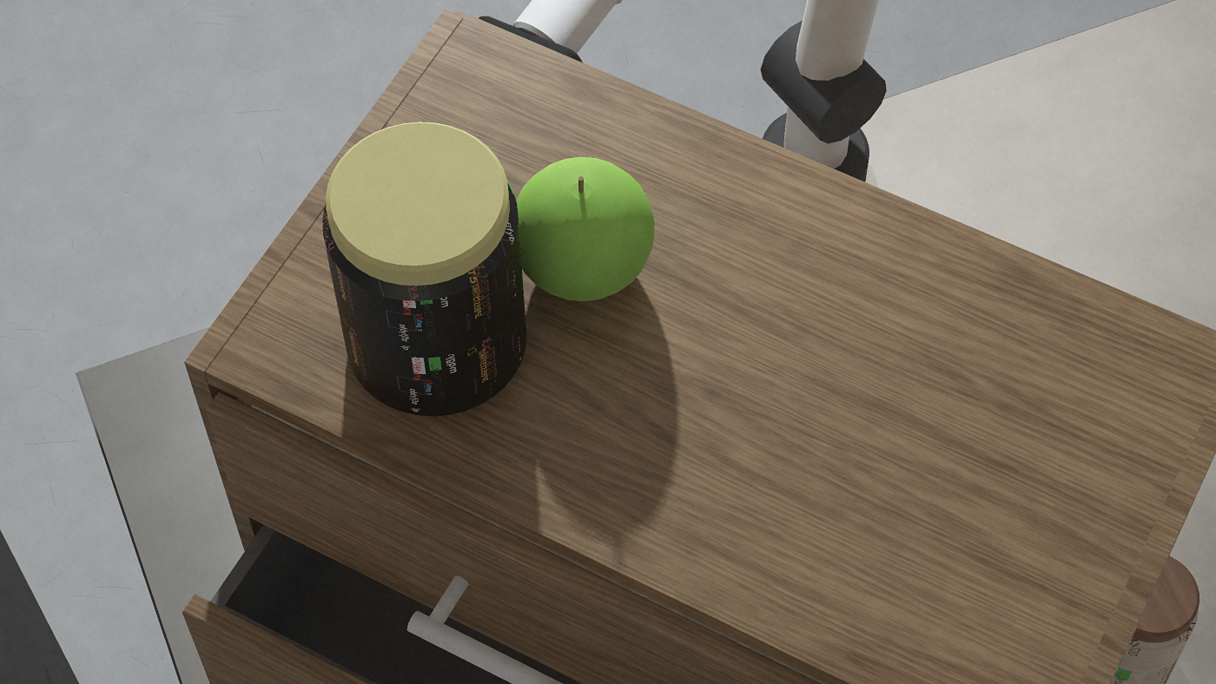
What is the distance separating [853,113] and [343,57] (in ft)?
4.450

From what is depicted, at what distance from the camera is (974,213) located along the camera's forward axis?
1.939m

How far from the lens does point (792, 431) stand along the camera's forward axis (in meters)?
1.105

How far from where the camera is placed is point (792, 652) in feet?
3.429

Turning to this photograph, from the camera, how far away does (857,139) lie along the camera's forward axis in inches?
76.27

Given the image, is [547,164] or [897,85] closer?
[547,164]

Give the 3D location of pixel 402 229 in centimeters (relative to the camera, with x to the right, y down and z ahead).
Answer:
(-9.0, -4.9, 101.2)

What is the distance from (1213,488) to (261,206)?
1.491 metres

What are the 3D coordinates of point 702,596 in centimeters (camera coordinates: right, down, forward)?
(4.3, 11.7, 106.0)

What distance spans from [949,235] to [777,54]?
2.299 feet

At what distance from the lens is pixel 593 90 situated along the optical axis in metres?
1.212

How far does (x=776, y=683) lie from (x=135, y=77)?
2180 mm

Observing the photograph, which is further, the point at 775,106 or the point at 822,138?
the point at 775,106

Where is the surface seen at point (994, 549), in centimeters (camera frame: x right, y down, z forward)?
(17.9, 9.6, 107.1)

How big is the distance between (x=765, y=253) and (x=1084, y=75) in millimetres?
939

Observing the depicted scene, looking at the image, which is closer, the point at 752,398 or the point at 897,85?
the point at 752,398

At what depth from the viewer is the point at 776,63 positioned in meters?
1.841

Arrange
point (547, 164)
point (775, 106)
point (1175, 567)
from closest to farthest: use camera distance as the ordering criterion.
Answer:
point (547, 164) → point (1175, 567) → point (775, 106)

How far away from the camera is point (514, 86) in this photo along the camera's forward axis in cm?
121.4

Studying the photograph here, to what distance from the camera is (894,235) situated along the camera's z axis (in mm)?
1163

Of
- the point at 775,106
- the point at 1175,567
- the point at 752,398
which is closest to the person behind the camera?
the point at 752,398

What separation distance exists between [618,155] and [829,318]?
5.65 inches

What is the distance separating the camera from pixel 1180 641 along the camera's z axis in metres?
1.624
